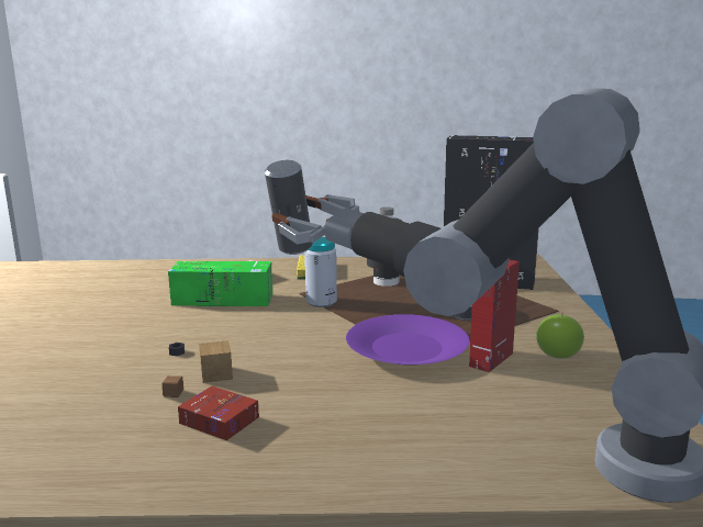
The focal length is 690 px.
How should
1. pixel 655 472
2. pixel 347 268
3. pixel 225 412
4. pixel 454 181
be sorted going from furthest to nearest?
pixel 347 268, pixel 454 181, pixel 225 412, pixel 655 472

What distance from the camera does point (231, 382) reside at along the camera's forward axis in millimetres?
1086

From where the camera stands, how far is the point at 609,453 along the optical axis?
0.832 metres

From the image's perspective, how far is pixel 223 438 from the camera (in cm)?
92.7

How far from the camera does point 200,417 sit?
0.940 m

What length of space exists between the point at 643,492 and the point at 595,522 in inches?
2.61

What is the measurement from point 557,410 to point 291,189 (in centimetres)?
49.7

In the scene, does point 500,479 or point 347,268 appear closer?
point 500,479

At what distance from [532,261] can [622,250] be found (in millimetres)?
697

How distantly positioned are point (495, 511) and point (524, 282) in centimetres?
75.8

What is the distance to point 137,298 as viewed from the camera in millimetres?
1452

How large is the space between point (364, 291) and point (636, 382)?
0.756m

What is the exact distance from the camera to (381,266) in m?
1.493

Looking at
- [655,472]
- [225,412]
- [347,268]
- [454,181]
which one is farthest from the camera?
[347,268]

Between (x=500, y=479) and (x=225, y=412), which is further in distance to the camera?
(x=225, y=412)

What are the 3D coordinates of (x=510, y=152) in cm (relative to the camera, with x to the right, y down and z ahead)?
(32.2, -22.6, 140.4)

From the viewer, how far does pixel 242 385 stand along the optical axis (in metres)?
1.075

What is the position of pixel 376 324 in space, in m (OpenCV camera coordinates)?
(0.045, 0.112, 1.261)

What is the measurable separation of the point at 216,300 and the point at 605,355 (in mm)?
744

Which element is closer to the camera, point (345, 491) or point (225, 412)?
point (345, 491)

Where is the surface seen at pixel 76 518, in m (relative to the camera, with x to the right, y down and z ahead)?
(-0.313, 0.290, 0.777)

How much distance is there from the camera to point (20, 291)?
1.496 m

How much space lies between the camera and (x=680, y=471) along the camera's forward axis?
798 mm
